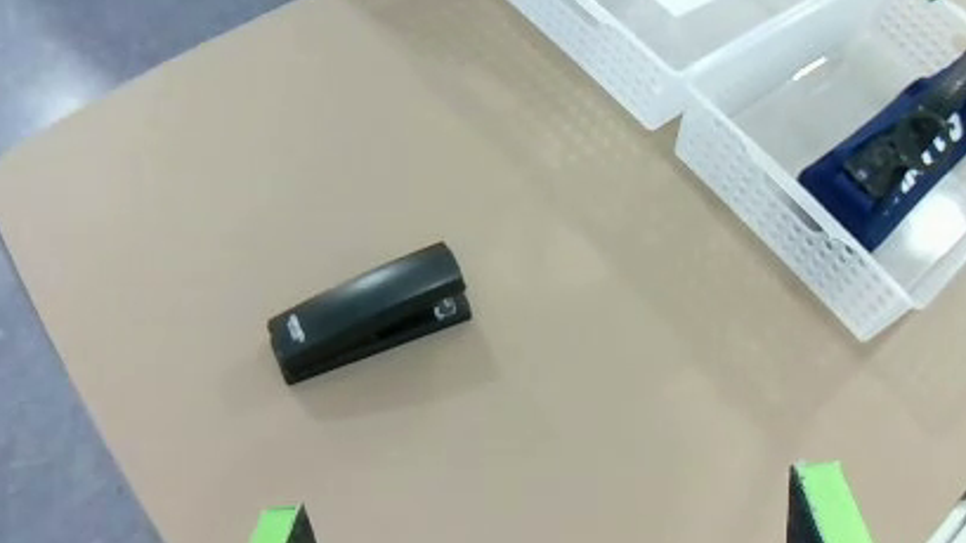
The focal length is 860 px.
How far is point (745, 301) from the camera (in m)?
0.553
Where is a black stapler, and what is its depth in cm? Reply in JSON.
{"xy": [407, 298], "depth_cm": 47.9}
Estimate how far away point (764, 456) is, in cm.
49.9
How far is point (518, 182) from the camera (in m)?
0.584
